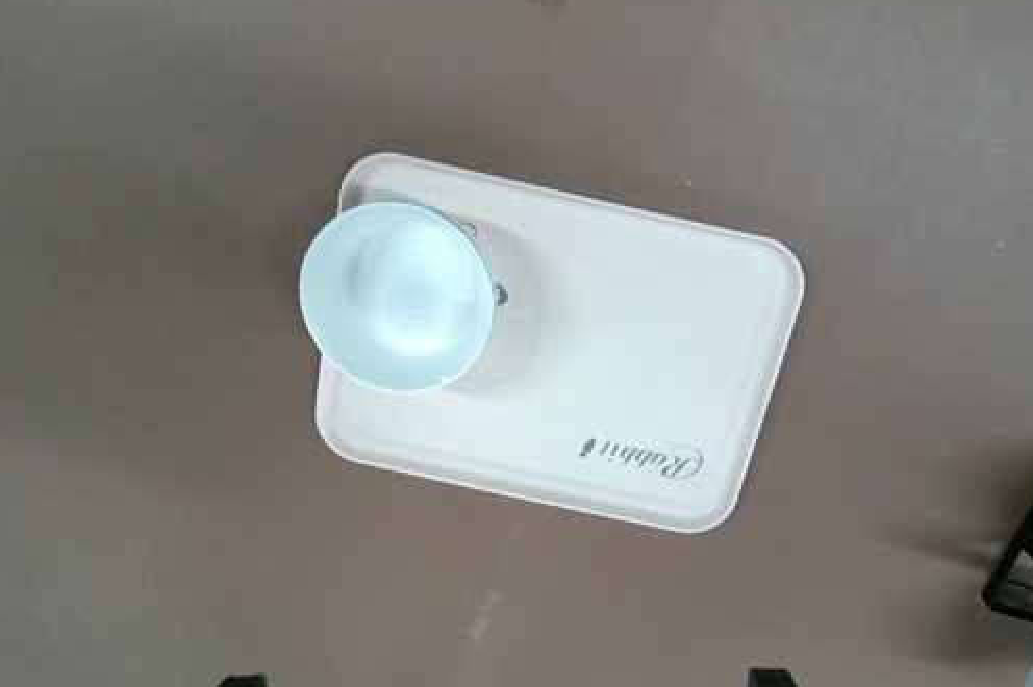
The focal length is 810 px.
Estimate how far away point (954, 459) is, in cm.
57.0
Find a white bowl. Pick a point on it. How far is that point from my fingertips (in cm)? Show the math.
Where the fingertips would meet: at (514, 686), depth ≈ 16.4 cm
White bowl: at (398, 304), depth ≈ 53.4 cm
Forward = object depth - fingertip depth = 53.4 - 16.4 = 37.0 cm
Right of the fingertips ≈ -9.9 cm
Down from the fingertips ≈ -11.3 cm
Straight-line distance = √(forward² + right² + down²) = √(37.0² + (-9.9)² + (-11.3)²) = 39.9 cm
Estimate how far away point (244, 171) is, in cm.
52.7
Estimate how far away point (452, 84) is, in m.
0.501
